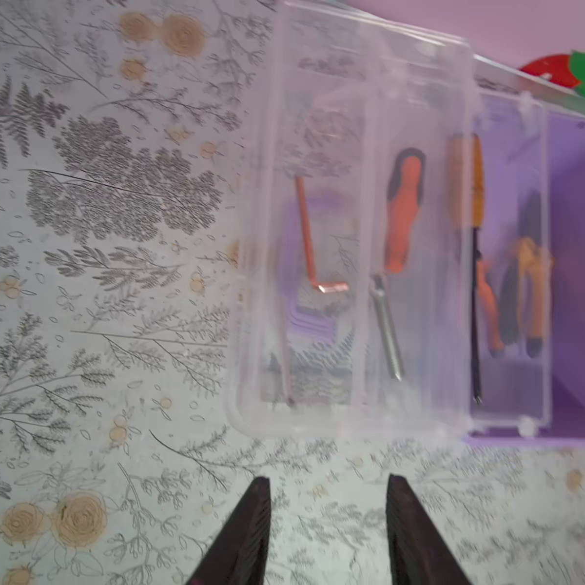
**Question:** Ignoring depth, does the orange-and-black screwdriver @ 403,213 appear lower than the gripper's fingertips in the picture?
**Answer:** No.

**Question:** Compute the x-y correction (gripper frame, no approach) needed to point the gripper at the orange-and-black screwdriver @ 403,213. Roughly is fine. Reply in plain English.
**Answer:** The alignment correction needed for the orange-and-black screwdriver @ 403,213 in the end effector's frame is 6 centimetres right and 4 centimetres up.

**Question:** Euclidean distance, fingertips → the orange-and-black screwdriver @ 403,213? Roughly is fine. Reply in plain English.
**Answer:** From the end effector fingertips to the orange-and-black screwdriver @ 403,213 it is 19 centimetres.

